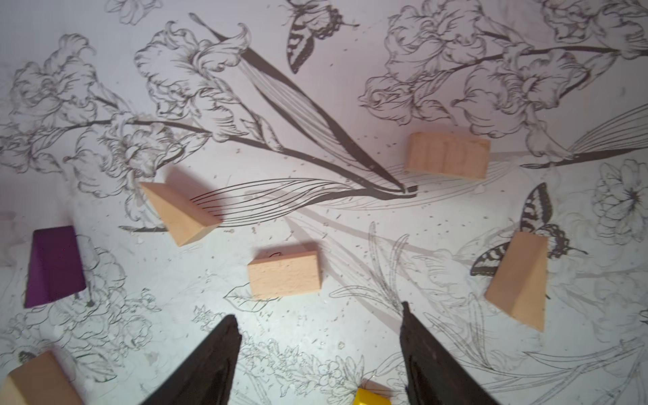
remaining gripper advance to the tan rectangular block at (516, 293) in centimeters?
6.0 centimetres

gripper has to go right for the tan rectangular block at (516, 293)?
Yes

Is the small tan block at (282, 276) sitting left or right of the fingertips?
Left

how far ahead of the gripper tips is the small tan block at (282, 276) along its axis
(Unit: centimeters)
8.0 centimetres

